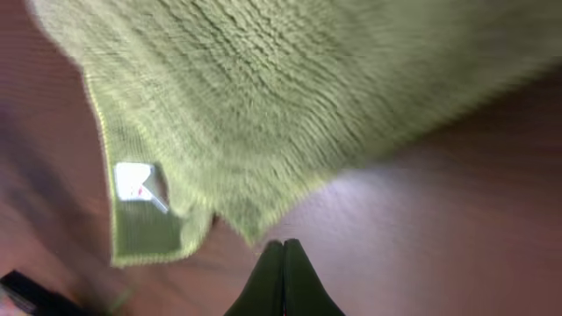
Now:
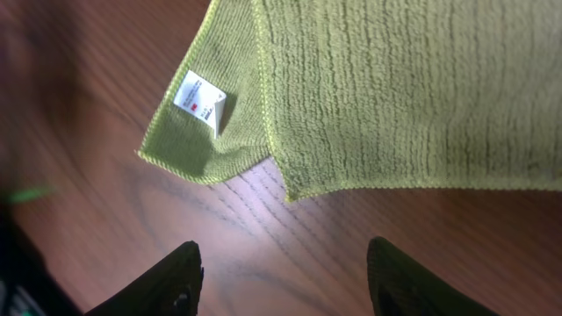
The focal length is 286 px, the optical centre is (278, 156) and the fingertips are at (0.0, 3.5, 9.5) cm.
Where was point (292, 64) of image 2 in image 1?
[161, 117]
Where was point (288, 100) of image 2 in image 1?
[178, 152]
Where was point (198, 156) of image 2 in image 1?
[170, 231]
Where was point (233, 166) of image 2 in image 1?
[197, 225]
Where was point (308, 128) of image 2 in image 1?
[209, 169]
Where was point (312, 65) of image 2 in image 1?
[172, 110]
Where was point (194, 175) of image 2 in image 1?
[175, 249]
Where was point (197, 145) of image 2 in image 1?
[163, 222]
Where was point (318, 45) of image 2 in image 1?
[164, 87]
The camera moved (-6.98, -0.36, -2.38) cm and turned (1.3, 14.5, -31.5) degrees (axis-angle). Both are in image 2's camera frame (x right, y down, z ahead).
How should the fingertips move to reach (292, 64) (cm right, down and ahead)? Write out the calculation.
Same point in image 1: (161, 117)
Lens distortion: small
Without the rotation = (161, 117) rotated by (-1.3, -14.5, 31.5) degrees = (113, 35)
Disparity in x = 113 - 292 = -179 px
Pixels from centre = 113 - 278 = -165 px
Depth = (focal length · move right - pixels from centre · move ahead) / disparity = (286 · (-6.98) - (-165) · (-2.38)) / (-179) = (-1996.28 - 392.7) / (-179) = -2388.98 / (-179) = 13.3 cm
Right of the camera = (x - centre x) · depth / focal length = (292 - 278) · 13.3 / 286 = 0.7 cm
Down from the camera = (y - centre y) · depth / focal length = (64 - 156) · 13.3 / 286 = -4.3 cm
From the fingertips = (right, down, depth) - fingertips = (0.7, -4.3, 13.3) - (0.0, 3.5, 9.5) = (0.7, -7.8, 3.8) cm
Would closing now pinch that exact spot? no
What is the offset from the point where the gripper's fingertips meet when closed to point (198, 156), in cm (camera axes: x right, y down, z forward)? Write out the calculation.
Same point in image 1: (170, 231)
Lens distortion: small
Without the rotation = (170, 231) rotated by (-1.3, -14.5, 31.5) degrees = (48, 150)
Disparity in x = 48 - 198 = -150 px
Pixels from centre = 48 - 278 = -230 px
Depth = (focal length · move right - pixels from centre · move ahead) / disparity = (286 · (-6.98) - (-230) · (-2.38)) / (-150) = (-1996.28 - 547.4) / (-150) = -2543.68 / (-150) = 17.0 cm
Right of the camera = (x - centre x) · depth / focal length = (198 - 278) · 17.0 / 286 = -4.8 cm
Down from the camera = (y - centre y) · depth / focal length = (156 - 156) · 17.0 / 286 = 0.0 cm
From the fingertips = (right, down, depth) - fingertips = (-4.8, 0.0, 17.0) - (0.0, 3.5, 9.5) = (-4.8, -3.5, 7.5) cm
Would closing now pinch that exact spot? no
